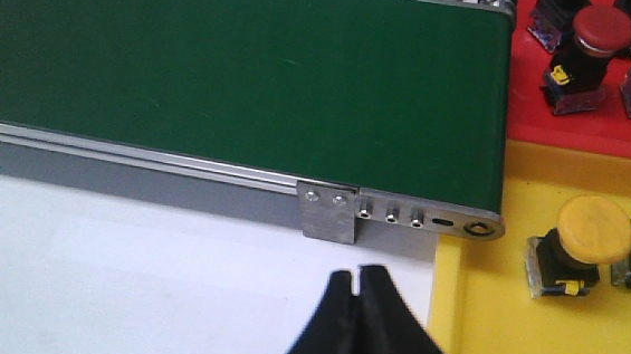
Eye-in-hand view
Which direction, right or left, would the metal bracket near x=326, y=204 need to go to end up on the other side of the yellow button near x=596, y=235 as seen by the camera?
right
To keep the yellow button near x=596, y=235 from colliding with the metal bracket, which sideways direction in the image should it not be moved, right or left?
left
